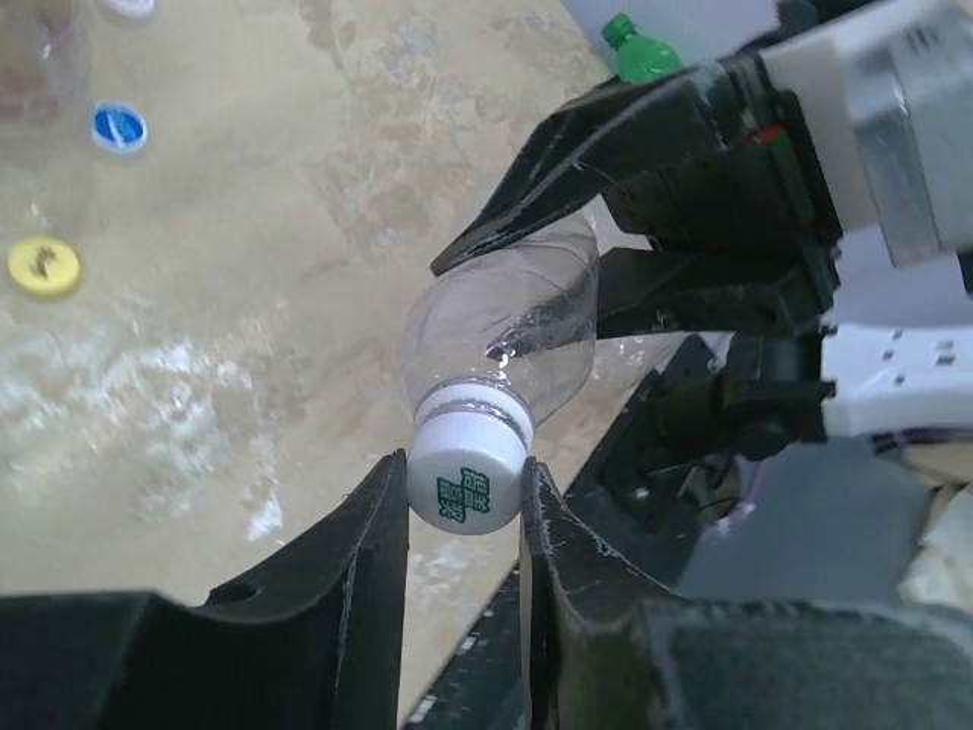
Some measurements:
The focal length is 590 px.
Suppose I flip the picture like a mirror. Where does the blue cap at x=119, y=130 land relative to the white cap at x=467, y=455: right or left?
Answer: right
A point further along the ray from the white cap at x=467, y=455 past the blue cap at x=119, y=130 lies on which side of the blue cap at x=119, y=130, right or left?
Answer: left
In 'the blue cap at x=119, y=130 is ___ the camera than the white cap at x=467, y=455', which phrase, closer to or farther from, would make the sentence wrong?
Answer: closer to
If this photo were turned upside down, which would then appear higher in it: the white cap at x=467, y=455 or the yellow cap at x=46, y=266?
Answer: the white cap
Would the yellow cap at x=46, y=266 mostly fit inside a crop of the image's right half?
Answer: no
